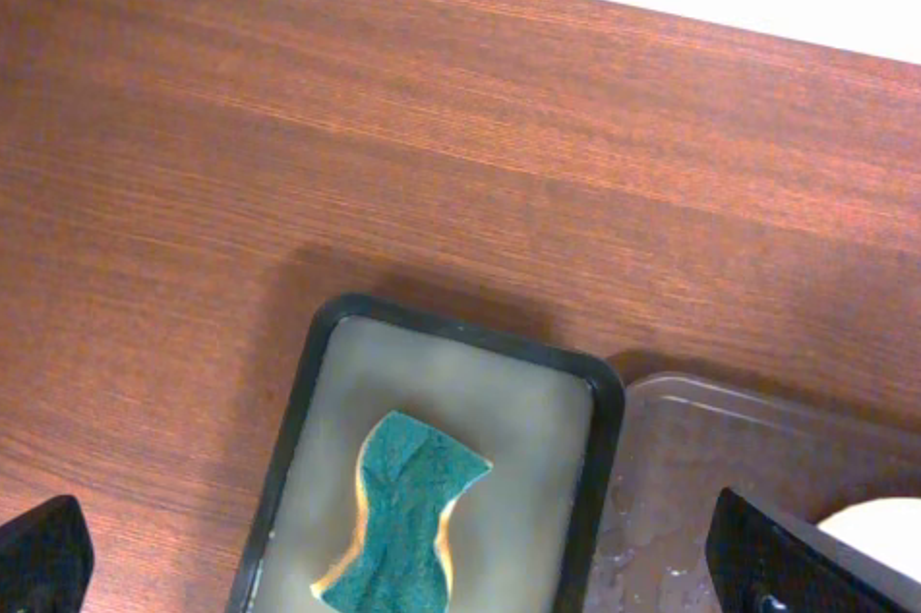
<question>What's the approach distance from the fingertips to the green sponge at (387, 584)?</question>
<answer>about 0.174 meters</answer>
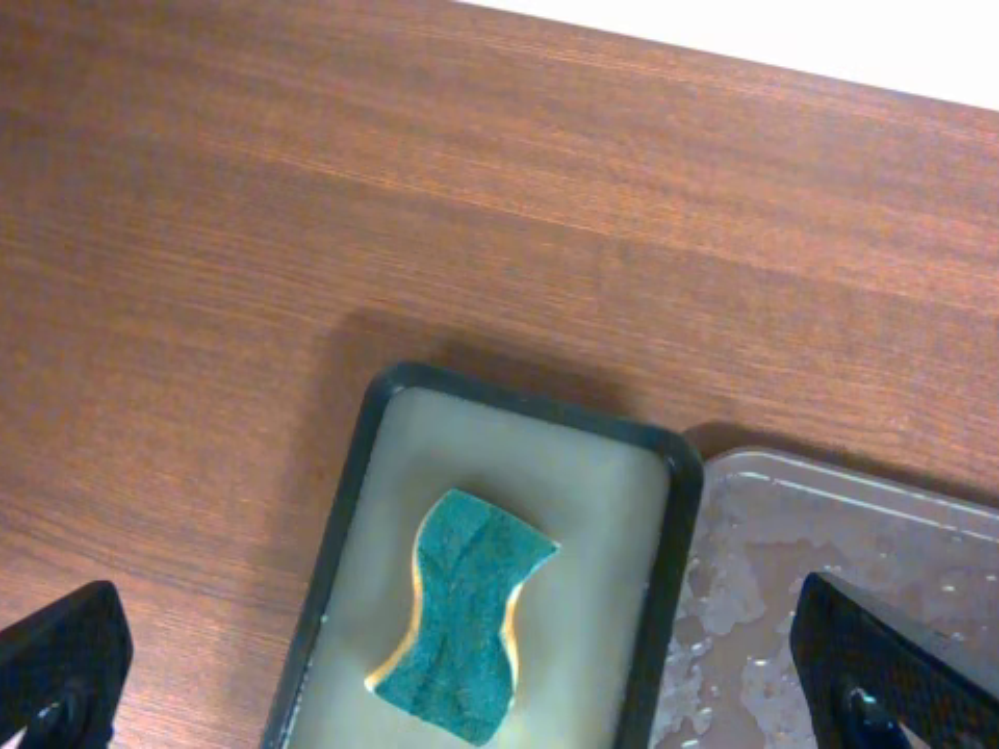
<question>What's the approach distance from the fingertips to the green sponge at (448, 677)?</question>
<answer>about 0.173 meters</answer>
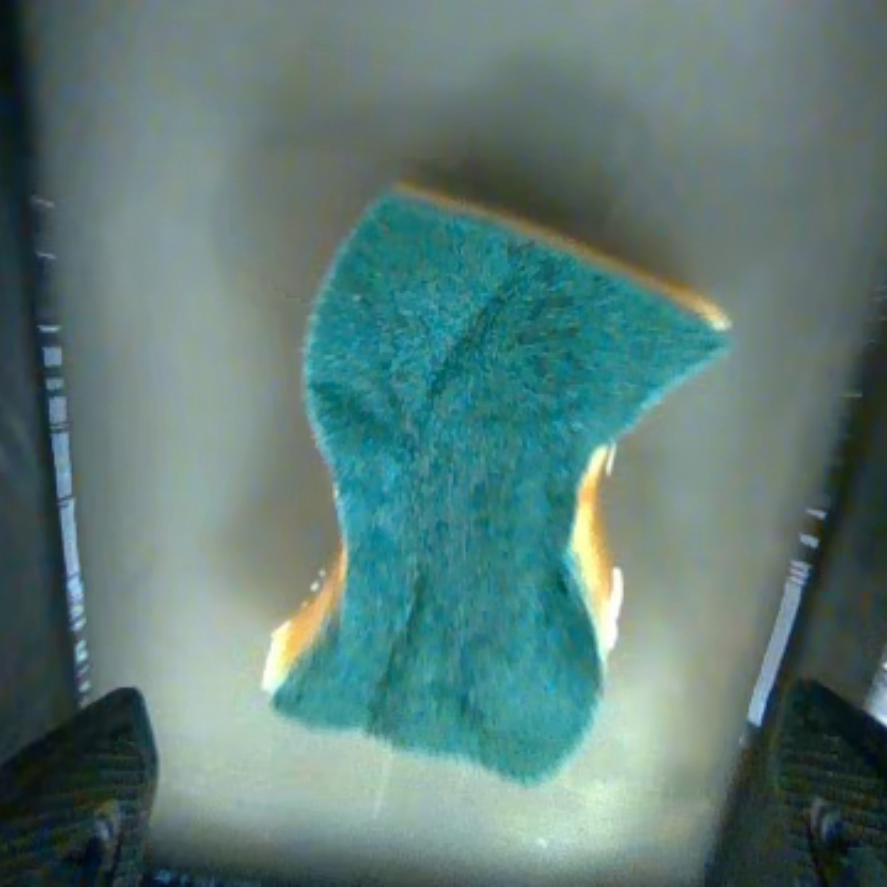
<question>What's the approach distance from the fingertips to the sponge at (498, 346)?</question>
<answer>about 0.065 meters</answer>
